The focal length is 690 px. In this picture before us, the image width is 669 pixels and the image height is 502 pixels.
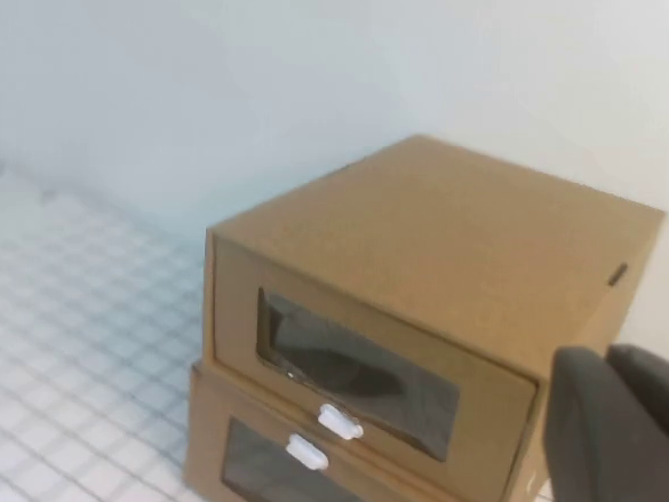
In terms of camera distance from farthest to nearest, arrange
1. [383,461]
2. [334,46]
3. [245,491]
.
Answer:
[334,46] > [245,491] > [383,461]

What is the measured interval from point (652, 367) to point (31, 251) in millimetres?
1079

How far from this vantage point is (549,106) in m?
0.716

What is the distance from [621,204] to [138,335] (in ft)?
1.956

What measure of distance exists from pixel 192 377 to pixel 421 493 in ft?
0.767

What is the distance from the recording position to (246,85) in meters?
0.925

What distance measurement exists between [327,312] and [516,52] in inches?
14.88

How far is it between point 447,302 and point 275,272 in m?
0.131

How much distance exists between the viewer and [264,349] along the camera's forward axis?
567 mm

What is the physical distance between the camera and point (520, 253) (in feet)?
1.862

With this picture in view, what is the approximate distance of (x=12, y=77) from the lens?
120.2cm

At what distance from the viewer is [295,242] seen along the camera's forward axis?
1.771ft

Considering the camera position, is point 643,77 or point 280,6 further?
point 280,6

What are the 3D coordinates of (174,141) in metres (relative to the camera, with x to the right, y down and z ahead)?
(-0.238, -0.164, 1.036)

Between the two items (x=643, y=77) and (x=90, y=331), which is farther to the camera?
(x=90, y=331)

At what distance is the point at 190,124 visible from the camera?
1.006 m

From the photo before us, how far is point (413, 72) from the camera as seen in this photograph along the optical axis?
78.6cm

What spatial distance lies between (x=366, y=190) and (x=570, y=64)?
24.3cm

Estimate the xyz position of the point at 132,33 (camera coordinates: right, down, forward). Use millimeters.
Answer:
(-291, -313, 1008)

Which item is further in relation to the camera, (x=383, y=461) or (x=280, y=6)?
(x=280, y=6)

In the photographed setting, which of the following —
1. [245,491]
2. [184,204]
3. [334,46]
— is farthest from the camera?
[184,204]

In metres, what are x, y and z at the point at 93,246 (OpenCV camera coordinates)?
(-0.378, -0.007, 1.088)

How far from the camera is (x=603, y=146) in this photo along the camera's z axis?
700mm
